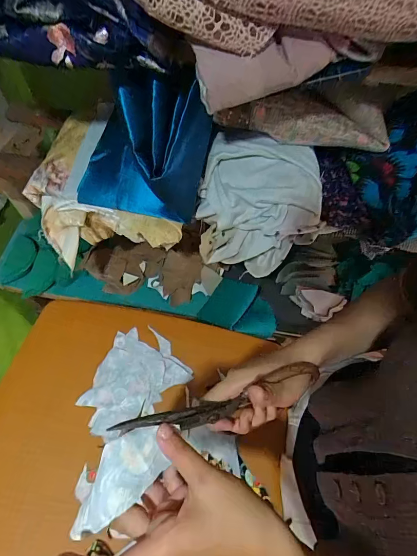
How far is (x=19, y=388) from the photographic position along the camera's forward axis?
1.858ft

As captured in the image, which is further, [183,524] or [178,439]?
[178,439]

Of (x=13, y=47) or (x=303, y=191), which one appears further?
(x=303, y=191)

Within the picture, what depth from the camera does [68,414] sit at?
596 mm

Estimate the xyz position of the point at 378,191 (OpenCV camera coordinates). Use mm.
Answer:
(247, -125, 481)

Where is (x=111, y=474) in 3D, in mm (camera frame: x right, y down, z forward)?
(-70, 142, 239)

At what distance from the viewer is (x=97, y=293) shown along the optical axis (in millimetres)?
748

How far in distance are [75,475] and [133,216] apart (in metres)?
0.451

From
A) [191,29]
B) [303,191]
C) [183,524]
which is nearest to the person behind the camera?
[183,524]

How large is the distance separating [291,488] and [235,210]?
38.9cm

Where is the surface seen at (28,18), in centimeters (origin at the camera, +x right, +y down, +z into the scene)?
(-17.0, -24.5, 31.3)

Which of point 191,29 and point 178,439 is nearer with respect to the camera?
point 178,439

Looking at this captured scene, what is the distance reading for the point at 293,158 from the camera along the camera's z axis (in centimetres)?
47.3

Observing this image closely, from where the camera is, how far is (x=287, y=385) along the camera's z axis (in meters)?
0.286

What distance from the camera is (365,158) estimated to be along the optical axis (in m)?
0.494

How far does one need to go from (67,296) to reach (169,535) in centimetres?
62.5

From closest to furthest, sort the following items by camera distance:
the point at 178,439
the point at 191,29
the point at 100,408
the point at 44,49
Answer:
the point at 178,439, the point at 191,29, the point at 44,49, the point at 100,408

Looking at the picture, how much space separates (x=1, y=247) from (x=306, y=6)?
0.833m

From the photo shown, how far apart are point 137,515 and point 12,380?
17.14 inches

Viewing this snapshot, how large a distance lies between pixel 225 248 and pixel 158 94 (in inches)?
9.30

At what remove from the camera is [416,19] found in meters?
0.276

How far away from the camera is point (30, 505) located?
1.698ft

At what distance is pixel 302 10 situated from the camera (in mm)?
280
